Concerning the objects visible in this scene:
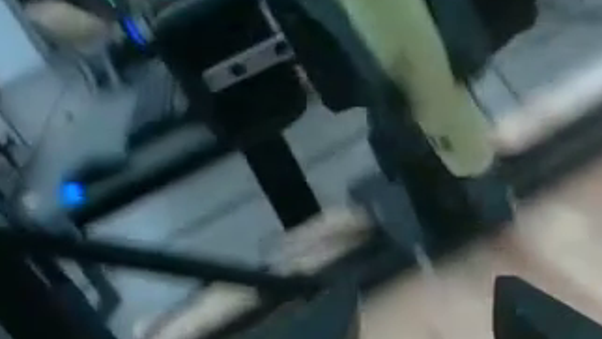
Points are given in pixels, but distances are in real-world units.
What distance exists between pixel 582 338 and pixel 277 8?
167 millimetres

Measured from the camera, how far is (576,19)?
2971mm

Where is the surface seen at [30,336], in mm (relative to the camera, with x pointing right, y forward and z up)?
(-212, 501, -133)

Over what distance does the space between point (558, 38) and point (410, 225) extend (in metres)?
2.637

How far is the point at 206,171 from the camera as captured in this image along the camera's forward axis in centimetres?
102.7

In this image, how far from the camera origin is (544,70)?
102.70 inches

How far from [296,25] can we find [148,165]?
0.834m

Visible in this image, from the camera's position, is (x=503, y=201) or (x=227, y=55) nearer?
(x=227, y=55)

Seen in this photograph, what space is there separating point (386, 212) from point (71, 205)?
23.62 inches

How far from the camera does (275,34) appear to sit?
0.247 m

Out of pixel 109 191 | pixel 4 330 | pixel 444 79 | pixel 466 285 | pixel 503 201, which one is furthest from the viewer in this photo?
pixel 109 191

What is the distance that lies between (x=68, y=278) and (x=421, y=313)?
300 mm

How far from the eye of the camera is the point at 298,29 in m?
0.216

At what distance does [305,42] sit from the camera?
0.718ft

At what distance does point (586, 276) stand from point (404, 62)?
39.5 centimetres

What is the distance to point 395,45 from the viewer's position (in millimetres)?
166

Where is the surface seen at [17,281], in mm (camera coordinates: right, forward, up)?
(-215, 485, -86)

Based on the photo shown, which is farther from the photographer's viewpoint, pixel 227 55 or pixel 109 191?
pixel 109 191

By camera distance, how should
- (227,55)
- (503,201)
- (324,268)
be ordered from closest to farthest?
(227,55) < (503,201) < (324,268)

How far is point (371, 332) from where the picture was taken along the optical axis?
1.773 feet

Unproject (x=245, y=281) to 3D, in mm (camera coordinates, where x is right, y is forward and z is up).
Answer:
(-47, 545, -100)

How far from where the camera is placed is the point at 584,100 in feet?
2.241

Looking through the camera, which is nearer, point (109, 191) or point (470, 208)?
point (470, 208)
